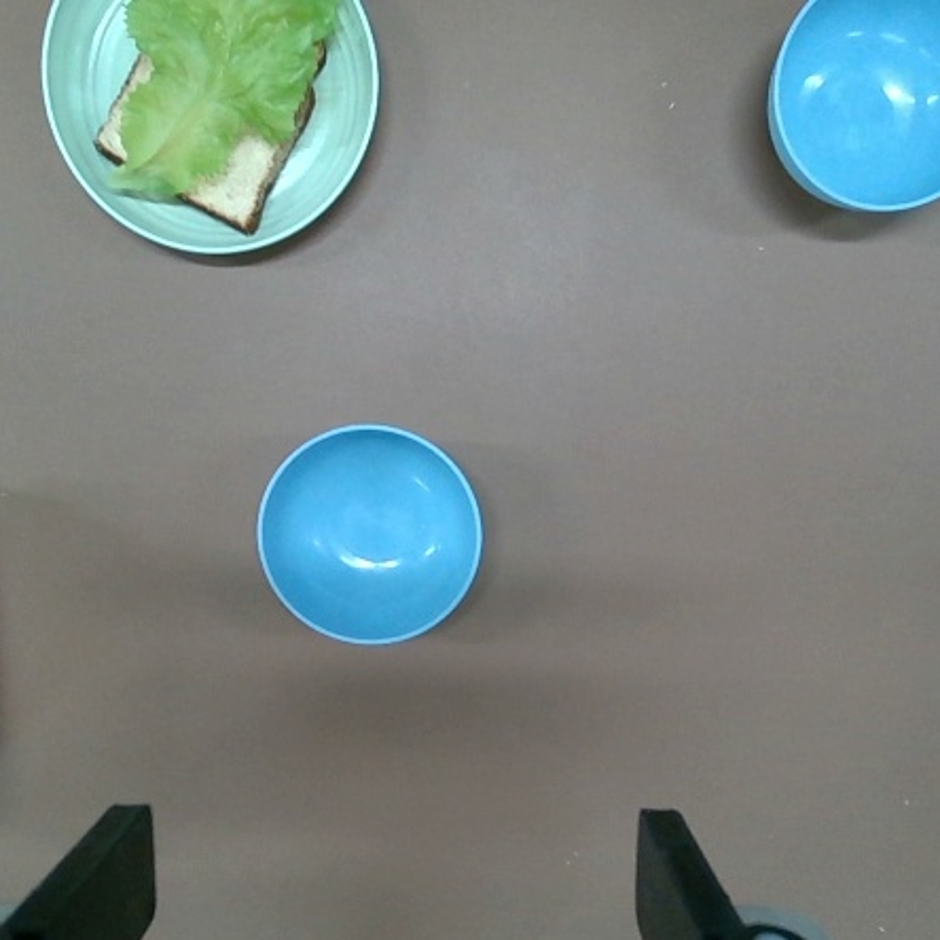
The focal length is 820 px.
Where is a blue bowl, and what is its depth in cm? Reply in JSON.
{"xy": [367, 519], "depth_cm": 53.5}
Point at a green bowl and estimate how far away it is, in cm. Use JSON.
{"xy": [89, 53], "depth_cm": 48.8}
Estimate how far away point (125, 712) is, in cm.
56.7
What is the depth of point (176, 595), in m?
0.55
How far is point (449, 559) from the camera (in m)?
0.52
